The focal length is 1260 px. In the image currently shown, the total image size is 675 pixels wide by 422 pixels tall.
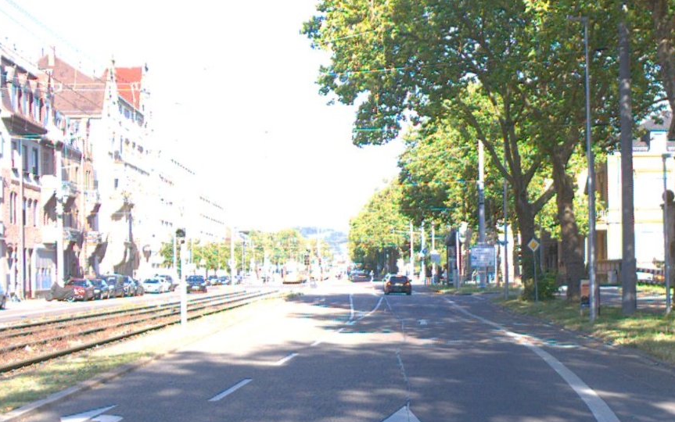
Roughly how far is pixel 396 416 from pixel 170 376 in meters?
6.89

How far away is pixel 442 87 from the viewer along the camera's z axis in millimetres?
47968

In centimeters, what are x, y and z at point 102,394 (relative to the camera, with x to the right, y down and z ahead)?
(-319, 239, 1743)

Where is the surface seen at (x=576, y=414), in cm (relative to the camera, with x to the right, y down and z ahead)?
(281, 228, 1459)

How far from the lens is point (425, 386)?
60.2 ft

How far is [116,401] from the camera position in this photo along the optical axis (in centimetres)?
1655

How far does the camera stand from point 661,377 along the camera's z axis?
20313 mm

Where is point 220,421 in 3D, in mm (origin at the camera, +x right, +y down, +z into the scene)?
(-1296, 2227, 14053)

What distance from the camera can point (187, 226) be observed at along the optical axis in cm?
3463

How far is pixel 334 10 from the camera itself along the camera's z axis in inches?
1767

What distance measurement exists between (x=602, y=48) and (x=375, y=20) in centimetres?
874

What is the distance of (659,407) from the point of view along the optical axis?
15.6 metres

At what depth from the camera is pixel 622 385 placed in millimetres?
18803

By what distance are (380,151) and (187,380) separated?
105 feet

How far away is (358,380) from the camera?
1923 centimetres
